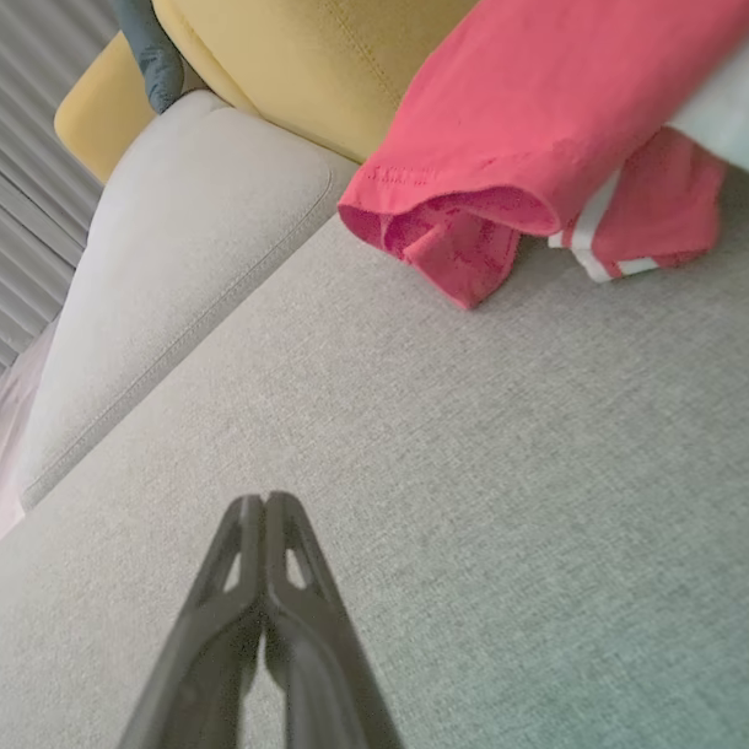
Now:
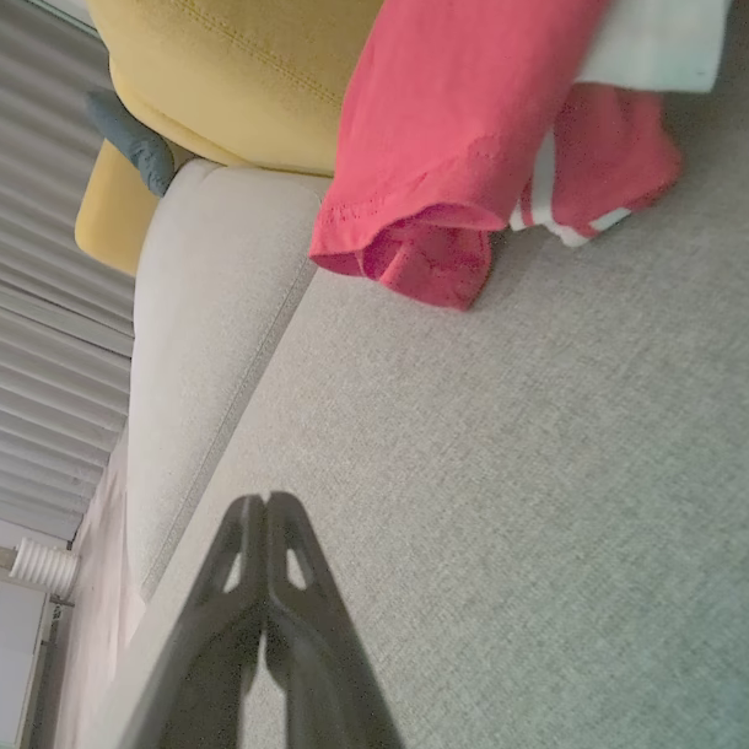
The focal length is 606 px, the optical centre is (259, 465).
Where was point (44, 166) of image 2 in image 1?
[46, 34]
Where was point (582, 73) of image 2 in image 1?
[674, 118]
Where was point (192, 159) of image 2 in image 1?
[201, 88]
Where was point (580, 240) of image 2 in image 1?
[603, 276]
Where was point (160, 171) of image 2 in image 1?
[166, 87]
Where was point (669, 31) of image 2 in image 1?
out of view
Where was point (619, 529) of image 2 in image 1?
[564, 540]
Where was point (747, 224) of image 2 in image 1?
out of view
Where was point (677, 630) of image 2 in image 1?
[593, 638]
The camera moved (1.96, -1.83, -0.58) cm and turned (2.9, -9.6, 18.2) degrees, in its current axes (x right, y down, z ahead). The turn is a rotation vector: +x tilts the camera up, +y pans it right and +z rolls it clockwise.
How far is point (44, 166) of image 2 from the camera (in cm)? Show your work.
Match in image 1: (46, 34)
Lens distortion: too large to triangulate
Depth ~ 336.3 cm
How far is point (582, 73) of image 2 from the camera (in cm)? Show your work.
Match in image 1: (674, 118)
Lens distortion: too large to triangulate
Depth ~ 14.4 cm
